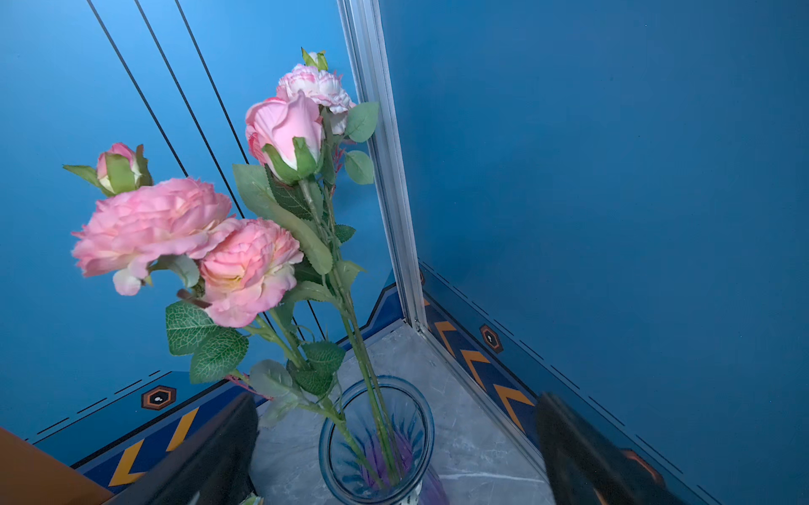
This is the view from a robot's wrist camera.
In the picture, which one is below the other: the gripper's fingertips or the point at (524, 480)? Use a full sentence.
In the picture, the point at (524, 480) is below the gripper's fingertips.
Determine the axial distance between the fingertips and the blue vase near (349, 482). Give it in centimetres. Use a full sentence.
Measured along the approach axis, the fingertips are short of the blue vase near (349, 482) by 6.4 centimetres.
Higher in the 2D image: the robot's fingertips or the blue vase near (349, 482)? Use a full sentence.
In the 2D image, the robot's fingertips appear higher than the blue vase near (349, 482).
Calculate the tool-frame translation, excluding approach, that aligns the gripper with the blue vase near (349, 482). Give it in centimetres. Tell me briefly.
Move 3.8 centimetres left and 17.7 centimetres down.
